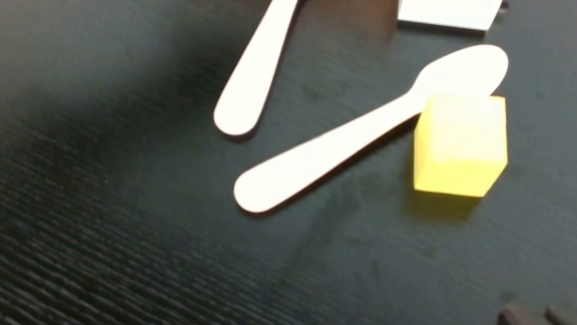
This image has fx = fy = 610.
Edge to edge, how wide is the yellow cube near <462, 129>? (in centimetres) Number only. 4.6
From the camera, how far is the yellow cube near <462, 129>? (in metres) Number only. 0.277
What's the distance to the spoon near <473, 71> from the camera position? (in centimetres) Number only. 33.3
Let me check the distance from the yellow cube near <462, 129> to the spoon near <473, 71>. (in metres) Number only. 0.070
